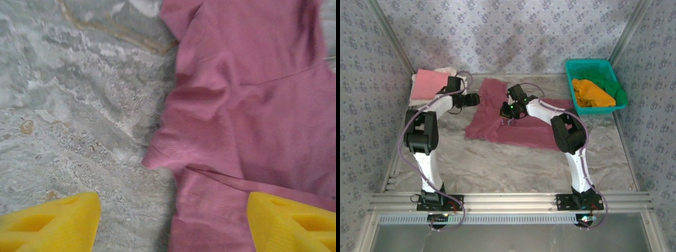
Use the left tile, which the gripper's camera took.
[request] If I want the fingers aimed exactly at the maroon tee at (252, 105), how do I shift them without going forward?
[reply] 7.1 centimeters to the right; 0.9 centimeters up.
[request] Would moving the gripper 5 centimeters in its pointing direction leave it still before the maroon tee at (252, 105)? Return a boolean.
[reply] True
